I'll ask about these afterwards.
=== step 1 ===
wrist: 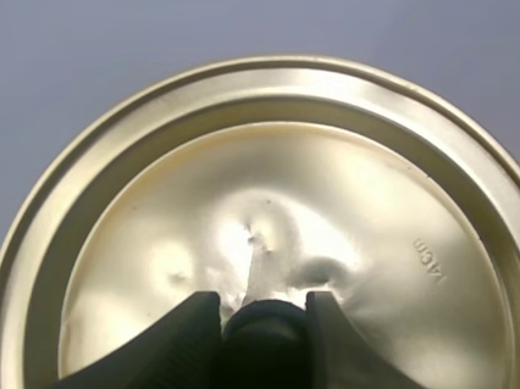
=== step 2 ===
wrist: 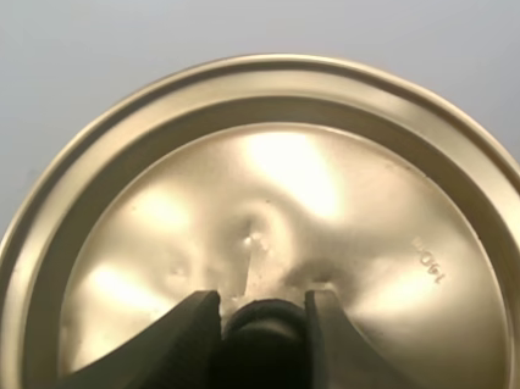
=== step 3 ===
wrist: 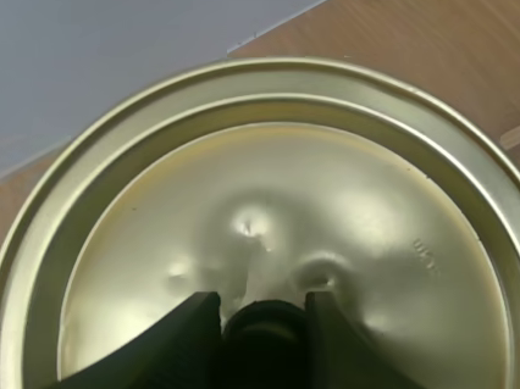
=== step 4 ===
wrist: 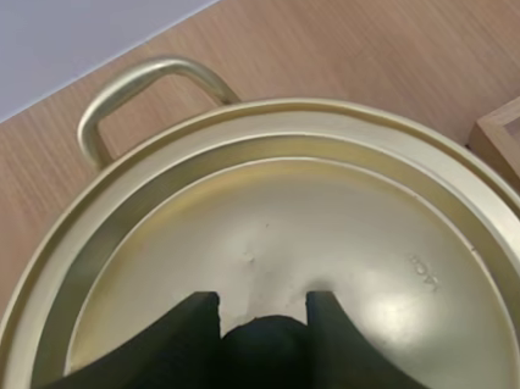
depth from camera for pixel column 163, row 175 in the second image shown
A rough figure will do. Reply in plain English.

Somewhere near 16 cm.

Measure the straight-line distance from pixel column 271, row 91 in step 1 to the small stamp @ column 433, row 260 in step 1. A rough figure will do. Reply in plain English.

Approximately 7 cm.

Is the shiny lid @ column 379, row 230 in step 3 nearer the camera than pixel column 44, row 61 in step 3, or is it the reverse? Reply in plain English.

The shiny lid @ column 379, row 230 in step 3 is the nearer one.

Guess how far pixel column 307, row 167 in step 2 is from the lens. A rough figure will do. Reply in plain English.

Estimated at 15 cm.

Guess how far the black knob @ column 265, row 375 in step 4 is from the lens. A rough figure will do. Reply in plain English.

Somewhere near 11 cm.

